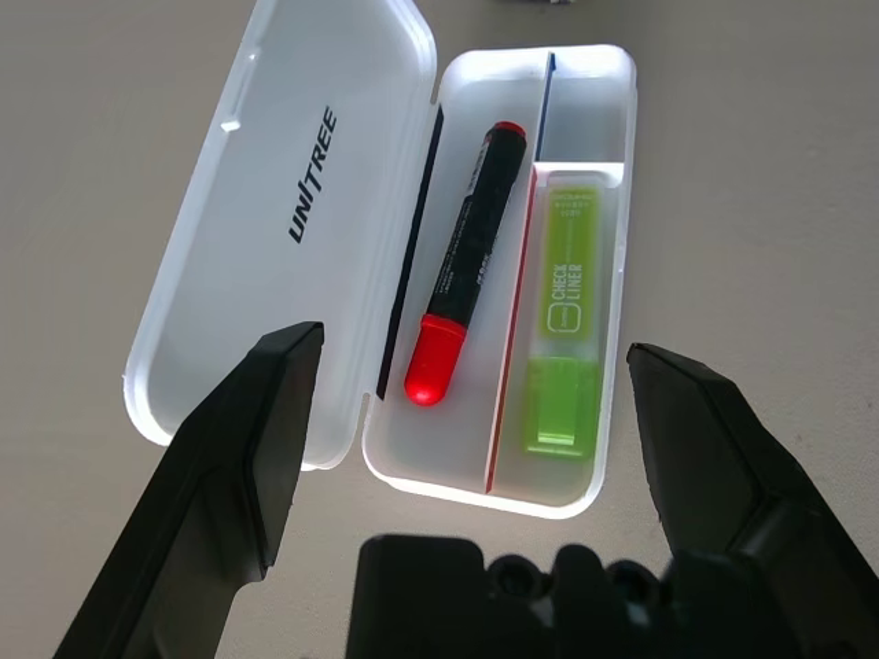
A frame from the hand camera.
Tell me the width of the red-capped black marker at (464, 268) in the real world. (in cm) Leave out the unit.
1.7
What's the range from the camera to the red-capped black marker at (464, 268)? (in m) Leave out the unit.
0.216
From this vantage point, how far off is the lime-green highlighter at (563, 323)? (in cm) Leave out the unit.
19.9
